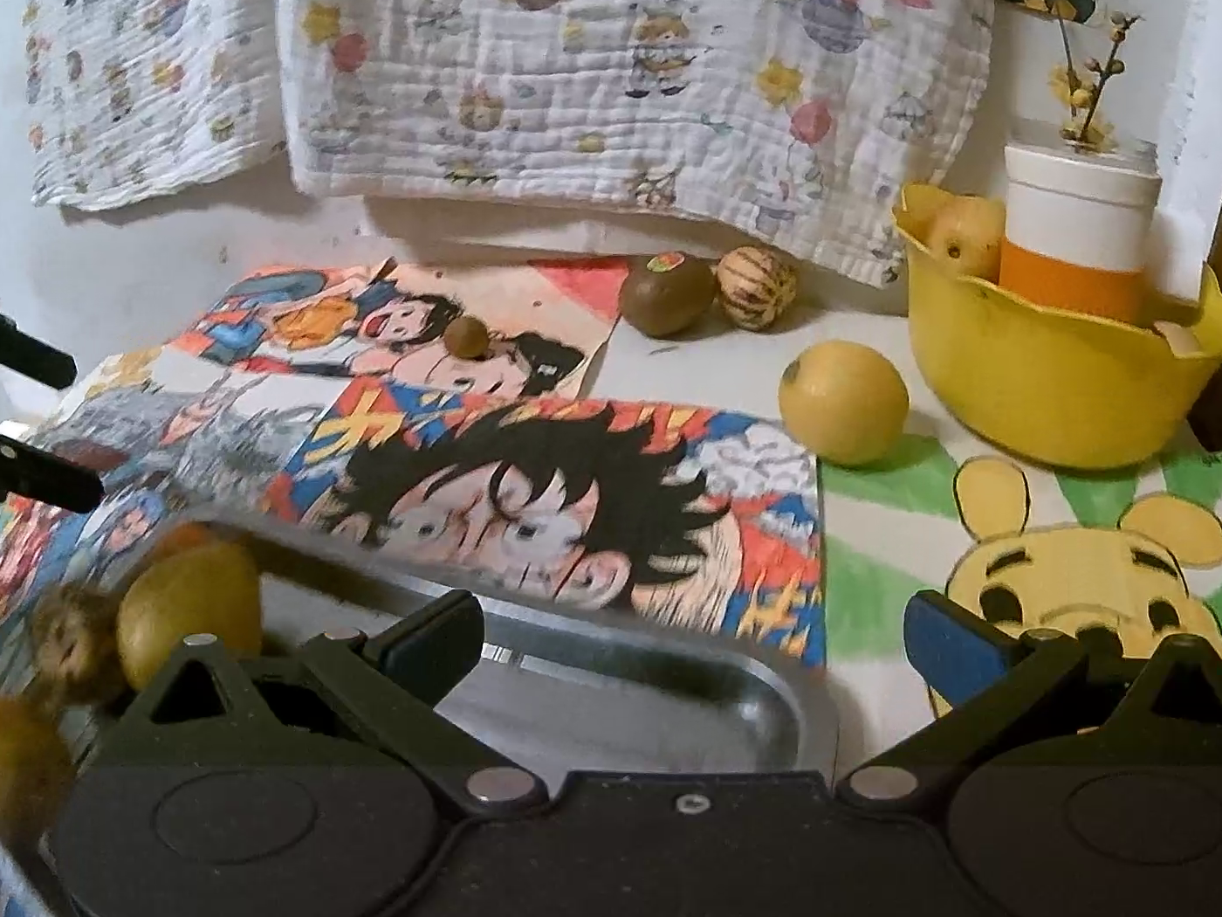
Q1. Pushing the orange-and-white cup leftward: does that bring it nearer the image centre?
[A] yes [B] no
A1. [A]

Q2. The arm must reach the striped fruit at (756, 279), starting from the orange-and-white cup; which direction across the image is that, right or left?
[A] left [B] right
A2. [A]

